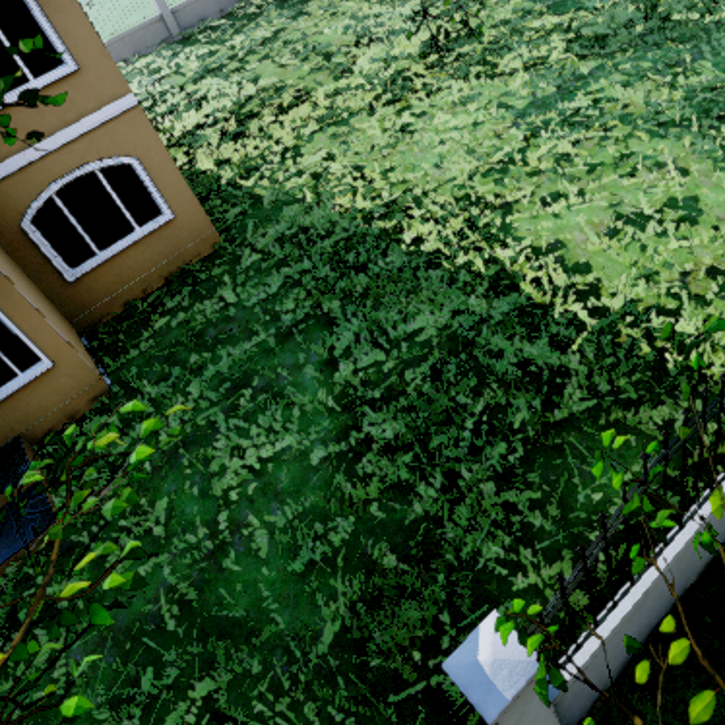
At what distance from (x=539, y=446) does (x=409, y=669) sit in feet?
9.68

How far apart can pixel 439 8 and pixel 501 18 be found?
2.74m

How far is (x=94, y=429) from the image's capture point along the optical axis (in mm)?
3603

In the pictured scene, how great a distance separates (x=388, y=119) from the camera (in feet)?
47.2

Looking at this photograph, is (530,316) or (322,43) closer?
(530,316)

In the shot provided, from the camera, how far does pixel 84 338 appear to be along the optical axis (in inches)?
479

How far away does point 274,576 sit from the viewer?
7785 millimetres

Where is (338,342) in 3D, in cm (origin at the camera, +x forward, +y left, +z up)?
(958, 34, 34)

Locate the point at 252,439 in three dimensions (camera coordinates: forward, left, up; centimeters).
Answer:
(910, 152, -105)

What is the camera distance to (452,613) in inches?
272

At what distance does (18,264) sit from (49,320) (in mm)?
2035

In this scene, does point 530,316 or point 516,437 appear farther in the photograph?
point 530,316

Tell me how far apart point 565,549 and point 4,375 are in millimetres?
8234

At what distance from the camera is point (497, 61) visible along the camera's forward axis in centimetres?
1456

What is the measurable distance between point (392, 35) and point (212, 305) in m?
11.3

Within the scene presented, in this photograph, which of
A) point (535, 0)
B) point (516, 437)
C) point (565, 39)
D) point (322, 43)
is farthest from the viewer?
point (322, 43)

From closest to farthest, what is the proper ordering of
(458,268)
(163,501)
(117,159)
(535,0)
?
(163,501), (458,268), (117,159), (535,0)

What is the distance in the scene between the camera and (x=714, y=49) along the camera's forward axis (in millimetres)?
11964

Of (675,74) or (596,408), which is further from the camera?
(675,74)

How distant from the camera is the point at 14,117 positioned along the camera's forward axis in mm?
9794

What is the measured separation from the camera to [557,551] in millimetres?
6897

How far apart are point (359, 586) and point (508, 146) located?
29.0 feet

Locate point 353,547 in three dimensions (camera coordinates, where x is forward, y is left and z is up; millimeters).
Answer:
(7712, 73, -2178)
